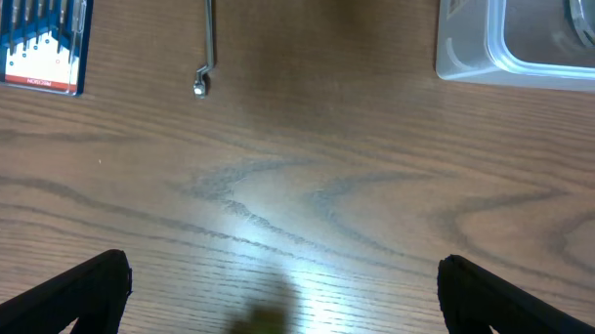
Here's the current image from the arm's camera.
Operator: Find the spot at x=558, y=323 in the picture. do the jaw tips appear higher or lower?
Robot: higher
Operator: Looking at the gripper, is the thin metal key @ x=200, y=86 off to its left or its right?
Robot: left
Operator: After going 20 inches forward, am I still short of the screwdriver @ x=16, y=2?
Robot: no
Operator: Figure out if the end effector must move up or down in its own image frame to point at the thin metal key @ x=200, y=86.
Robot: up
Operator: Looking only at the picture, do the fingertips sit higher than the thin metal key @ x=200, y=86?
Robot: no
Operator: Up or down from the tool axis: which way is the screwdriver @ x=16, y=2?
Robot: up
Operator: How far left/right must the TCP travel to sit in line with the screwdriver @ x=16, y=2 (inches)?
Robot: left by 8.8
